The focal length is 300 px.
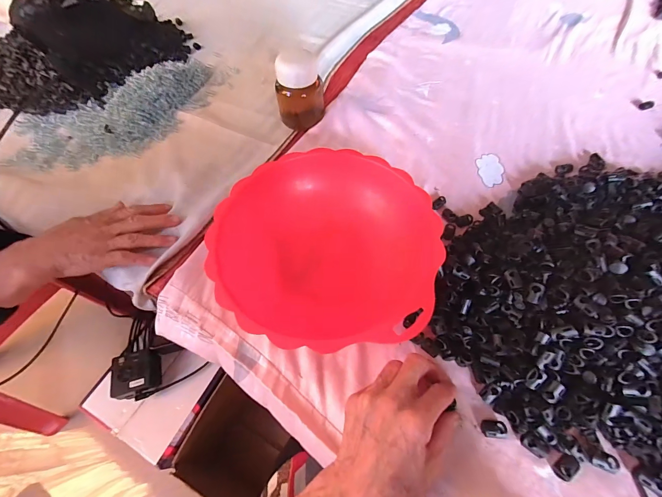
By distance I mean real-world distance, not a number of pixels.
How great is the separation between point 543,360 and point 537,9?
856 millimetres

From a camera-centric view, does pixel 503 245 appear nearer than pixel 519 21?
Yes

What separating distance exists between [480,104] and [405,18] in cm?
36.1

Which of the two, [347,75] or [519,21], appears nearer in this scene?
[347,75]

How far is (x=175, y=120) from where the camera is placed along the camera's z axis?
1.785ft

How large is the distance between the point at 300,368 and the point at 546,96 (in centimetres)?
59.9

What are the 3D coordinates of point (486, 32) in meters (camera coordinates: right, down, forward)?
(0.342, -0.476, 0.669)

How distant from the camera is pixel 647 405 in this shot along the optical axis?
260mm

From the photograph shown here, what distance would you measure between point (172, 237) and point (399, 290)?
302 mm

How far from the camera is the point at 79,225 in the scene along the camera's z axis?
14.88 inches

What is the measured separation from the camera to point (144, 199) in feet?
1.467

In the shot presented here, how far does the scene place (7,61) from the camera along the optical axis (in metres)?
0.584

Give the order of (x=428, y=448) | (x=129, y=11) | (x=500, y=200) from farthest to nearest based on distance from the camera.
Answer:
1. (x=129, y=11)
2. (x=500, y=200)
3. (x=428, y=448)

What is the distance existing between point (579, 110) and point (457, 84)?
0.205 metres

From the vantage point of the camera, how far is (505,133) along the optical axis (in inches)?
19.46

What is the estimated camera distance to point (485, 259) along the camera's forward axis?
33.7 cm

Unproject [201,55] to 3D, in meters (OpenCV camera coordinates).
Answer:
(-0.278, -0.414, 0.651)

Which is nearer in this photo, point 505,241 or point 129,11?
point 505,241

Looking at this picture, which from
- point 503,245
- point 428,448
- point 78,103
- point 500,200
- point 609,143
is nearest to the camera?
point 428,448

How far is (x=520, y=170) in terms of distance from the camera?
17.59 inches

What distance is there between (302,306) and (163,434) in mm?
497

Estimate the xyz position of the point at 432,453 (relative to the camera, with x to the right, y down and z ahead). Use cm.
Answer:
(8.2, 16.6, 24.6)

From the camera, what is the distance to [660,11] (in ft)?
2.251
